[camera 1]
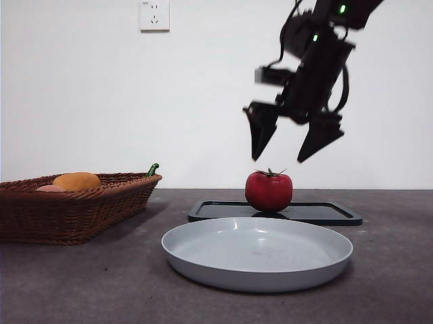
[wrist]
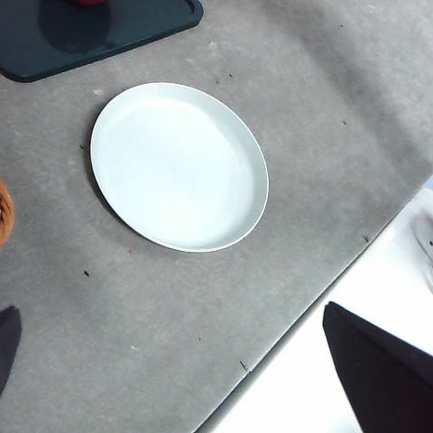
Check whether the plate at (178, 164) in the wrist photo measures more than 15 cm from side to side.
yep

